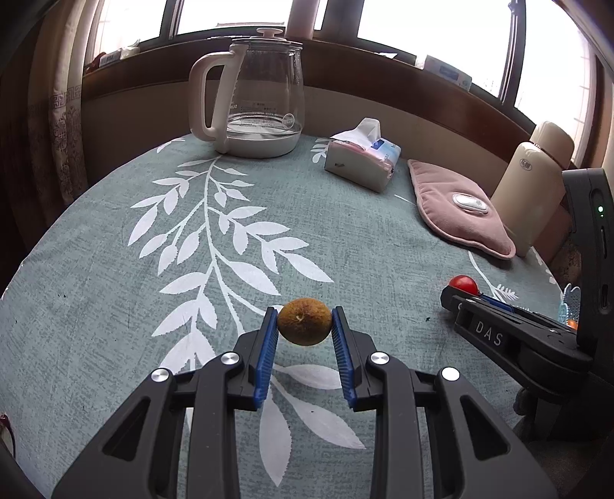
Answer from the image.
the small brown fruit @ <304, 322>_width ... 26 mm.
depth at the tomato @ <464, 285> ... 163 mm.
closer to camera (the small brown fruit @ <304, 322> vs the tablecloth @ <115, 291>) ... The small brown fruit.
